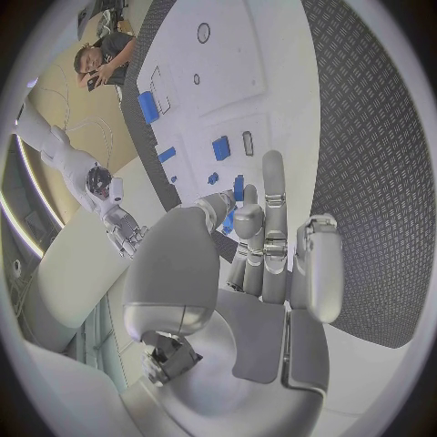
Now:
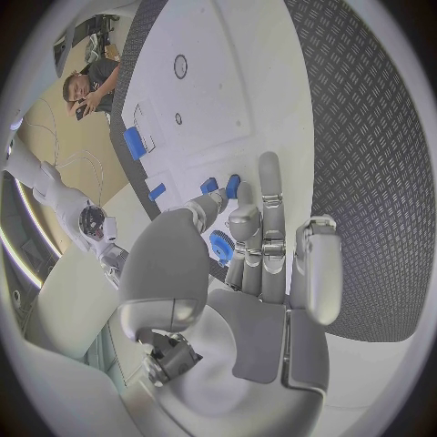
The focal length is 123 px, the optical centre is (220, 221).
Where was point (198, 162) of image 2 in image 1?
[212, 121]
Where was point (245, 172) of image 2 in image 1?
[256, 131]
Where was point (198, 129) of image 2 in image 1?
[215, 89]
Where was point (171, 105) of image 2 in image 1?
[190, 67]
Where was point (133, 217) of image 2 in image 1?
[138, 191]
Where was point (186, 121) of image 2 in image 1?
[204, 81]
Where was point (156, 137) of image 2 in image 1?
[171, 99]
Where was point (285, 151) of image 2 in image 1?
[295, 111]
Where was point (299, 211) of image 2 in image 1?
[306, 172]
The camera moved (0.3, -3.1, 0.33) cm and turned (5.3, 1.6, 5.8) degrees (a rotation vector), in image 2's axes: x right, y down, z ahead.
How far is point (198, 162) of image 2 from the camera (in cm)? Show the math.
Same point in image 1: (212, 121)
Lens distortion: too large to triangulate
Estimated depth ≈ 15.3 cm
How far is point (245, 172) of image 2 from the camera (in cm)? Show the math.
Same point in image 1: (256, 131)
Lens distortion: too large to triangulate
Estimated depth ≈ 12.0 cm
